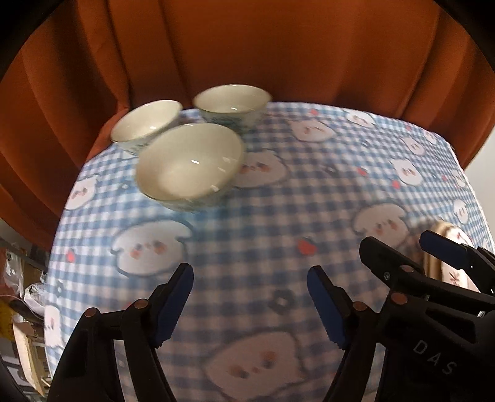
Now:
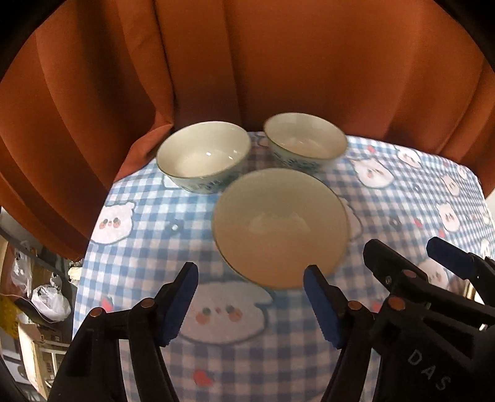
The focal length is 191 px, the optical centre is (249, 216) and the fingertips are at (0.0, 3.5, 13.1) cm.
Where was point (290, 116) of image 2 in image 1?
[219, 87]
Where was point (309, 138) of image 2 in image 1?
[239, 104]
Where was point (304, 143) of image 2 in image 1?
[235, 108]
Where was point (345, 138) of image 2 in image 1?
[268, 98]
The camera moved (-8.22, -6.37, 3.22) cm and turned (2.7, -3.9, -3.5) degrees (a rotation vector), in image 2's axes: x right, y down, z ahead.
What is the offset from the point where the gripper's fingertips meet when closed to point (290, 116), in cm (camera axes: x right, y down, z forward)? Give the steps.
Same point in image 1: (219, 87)
Lens distortion: too large to triangulate
Estimated depth: about 27.8 cm
Right of the camera: about 6.7 cm
Down from the camera: about -16.4 cm
Offset = (right, down, depth) - fingertips = (6.7, -16.4, 27.8) - (0.0, 3.5, 13.1) = (6.7, -19.9, 14.7) cm
If I closed now, would that point be between the fingertips? no
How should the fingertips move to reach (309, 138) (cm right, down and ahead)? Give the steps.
Same point in image 1: (239, 104)
Lens distortion: too large to triangulate
Estimated depth: about 28.9 cm
Right of the camera: about 10.1 cm
Down from the camera: about -12.9 cm
Offset = (right, down, depth) - fingertips = (10.1, -12.9, 28.9) - (0.0, 3.5, 13.1) = (10.1, -16.4, 15.8) cm
If I closed now, would that point be between the fingertips? no
